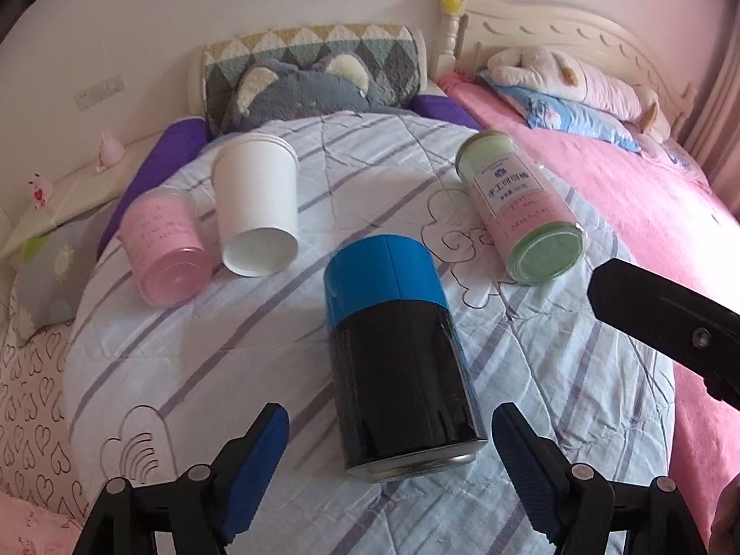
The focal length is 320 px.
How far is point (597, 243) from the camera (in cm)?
26.6
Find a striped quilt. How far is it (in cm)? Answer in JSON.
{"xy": [198, 343], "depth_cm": 17.8}
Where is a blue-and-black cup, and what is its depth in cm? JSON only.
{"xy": [400, 354], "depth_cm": 12.8}
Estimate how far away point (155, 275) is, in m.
0.161
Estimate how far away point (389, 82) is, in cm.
76.1
